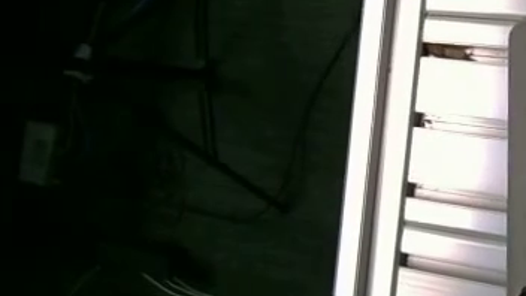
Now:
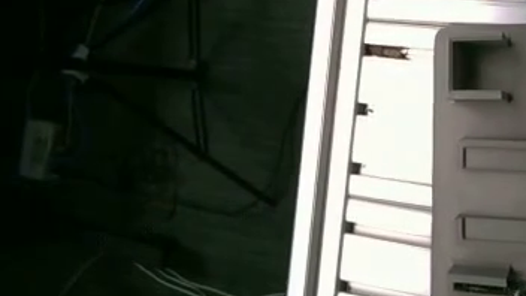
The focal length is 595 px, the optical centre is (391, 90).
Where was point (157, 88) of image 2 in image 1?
[163, 90]
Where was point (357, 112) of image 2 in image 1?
[414, 123]
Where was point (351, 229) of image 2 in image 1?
[406, 261]
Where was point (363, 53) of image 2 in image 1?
[421, 52]
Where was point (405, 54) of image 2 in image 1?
[470, 55]
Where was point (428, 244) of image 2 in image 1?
[500, 281]
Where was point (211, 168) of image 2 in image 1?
[220, 173]
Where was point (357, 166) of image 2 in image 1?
[413, 187]
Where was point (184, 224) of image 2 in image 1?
[191, 232]
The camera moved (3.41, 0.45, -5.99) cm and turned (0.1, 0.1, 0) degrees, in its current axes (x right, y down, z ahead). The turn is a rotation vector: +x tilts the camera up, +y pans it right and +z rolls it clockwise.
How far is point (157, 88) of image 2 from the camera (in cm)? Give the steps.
In image 1: (163, 90)
Lens distortion: small
Without the rotation = (163, 90) rotated by (-0.1, -0.1, 0) degrees = (162, 91)
Parallax in x = 162 − 157 = 5 px, too small to triangulate
Estimated depth ≈ 131.2 cm
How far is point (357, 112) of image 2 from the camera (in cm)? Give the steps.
In image 1: (414, 123)
Lens distortion: small
Without the rotation = (414, 123) rotated by (-0.1, -0.1, 0) degrees = (413, 124)
Parallax in x = 413 − 357 = 56 px
Pixels from centre = 413 − 391 = 22 px
Depth = (focal length × move right − pixels from centre × move ahead) ÷ parallax = (595 × 3.41 − 22 × (-5.99)) ÷ 56 = (2028.95 − (-131.78)) ÷ 56 = 2160.73 ÷ 56 = 38.6 cm
